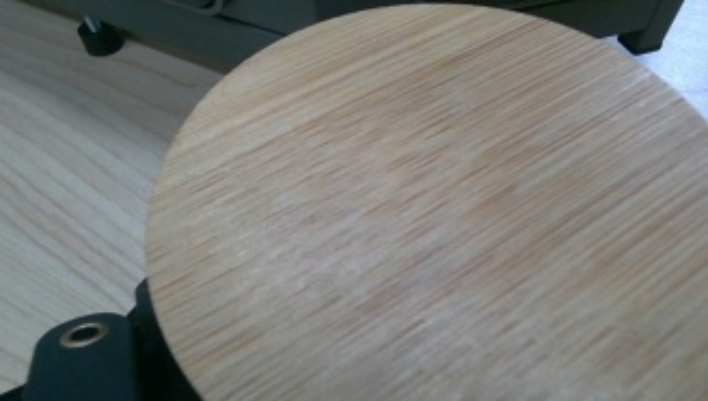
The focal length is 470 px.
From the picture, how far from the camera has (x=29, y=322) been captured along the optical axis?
138 mm

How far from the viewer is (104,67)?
0.21m

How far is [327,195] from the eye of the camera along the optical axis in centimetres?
5.0

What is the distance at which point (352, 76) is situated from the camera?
0.06 meters

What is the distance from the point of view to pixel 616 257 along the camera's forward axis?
4.5 cm

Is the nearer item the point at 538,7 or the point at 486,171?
the point at 486,171

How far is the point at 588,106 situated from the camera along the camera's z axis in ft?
0.18

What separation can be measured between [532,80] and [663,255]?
0.03m

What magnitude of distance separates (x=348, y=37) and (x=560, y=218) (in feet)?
0.12

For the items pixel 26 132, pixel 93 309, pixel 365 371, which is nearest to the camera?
pixel 365 371

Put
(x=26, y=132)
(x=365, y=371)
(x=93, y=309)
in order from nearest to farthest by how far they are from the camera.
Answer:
(x=365, y=371)
(x=93, y=309)
(x=26, y=132)

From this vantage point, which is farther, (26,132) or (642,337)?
(26,132)

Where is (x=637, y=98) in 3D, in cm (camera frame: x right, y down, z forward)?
(3.4, -1.2, 5.4)

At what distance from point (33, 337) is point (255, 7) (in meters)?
0.12

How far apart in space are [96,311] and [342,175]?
0.389ft

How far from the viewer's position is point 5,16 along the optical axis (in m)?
0.24

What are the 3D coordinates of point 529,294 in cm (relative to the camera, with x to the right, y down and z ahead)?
(1.7, 0.9, 4.4)

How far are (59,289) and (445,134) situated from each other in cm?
13.7

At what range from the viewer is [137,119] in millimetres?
185

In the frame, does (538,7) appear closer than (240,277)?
No

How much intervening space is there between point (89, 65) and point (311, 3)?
0.422ft

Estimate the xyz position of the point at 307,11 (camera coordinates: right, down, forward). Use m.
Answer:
(-0.013, -0.054, 0.135)

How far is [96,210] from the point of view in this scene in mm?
160
